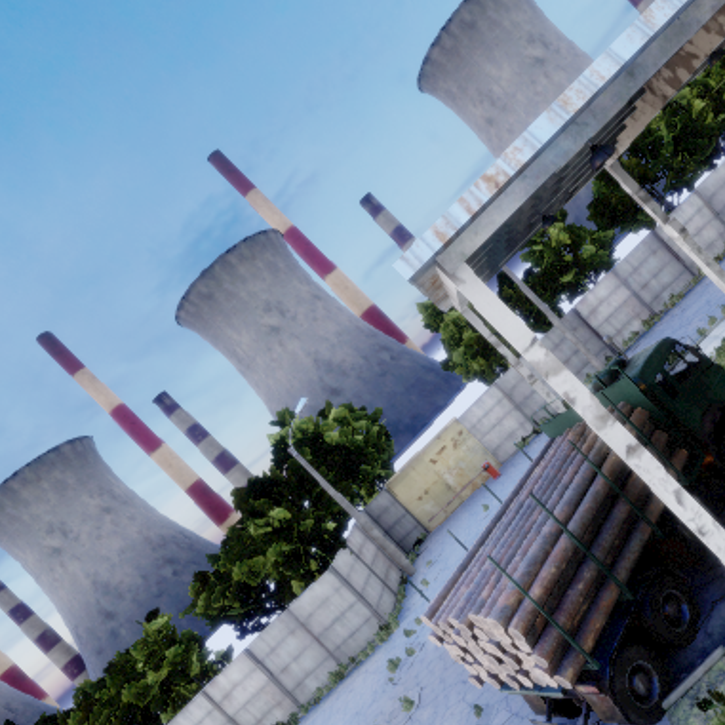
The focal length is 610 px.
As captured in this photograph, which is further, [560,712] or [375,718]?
[375,718]

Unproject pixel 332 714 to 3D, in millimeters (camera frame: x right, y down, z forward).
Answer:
(-1032, 13764, 23790)

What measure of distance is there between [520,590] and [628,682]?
2.79m

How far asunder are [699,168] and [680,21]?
1217 inches

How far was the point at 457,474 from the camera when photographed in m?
34.5

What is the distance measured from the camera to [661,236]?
31725mm

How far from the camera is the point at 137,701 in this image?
3036 cm

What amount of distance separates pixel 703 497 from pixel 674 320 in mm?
20071

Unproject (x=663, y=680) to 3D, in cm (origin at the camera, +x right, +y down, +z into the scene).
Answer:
(526, 555, 986)

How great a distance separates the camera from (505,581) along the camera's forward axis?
10108 mm

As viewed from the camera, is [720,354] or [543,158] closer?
[543,158]

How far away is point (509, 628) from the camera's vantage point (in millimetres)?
9317

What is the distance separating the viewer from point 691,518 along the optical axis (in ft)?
25.0

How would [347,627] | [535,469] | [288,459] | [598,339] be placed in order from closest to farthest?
[535,469]
[347,627]
[598,339]
[288,459]

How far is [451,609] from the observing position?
11.1 metres

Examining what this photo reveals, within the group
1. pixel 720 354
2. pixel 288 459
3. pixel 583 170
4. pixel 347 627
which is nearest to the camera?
pixel 583 170

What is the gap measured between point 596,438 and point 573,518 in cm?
218

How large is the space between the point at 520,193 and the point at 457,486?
28769 mm

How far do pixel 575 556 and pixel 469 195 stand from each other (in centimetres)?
666

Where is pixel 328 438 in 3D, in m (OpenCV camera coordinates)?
(-1.94, 5.04, 40.33)

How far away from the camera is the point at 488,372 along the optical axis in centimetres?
4147

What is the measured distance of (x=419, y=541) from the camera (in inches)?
1372
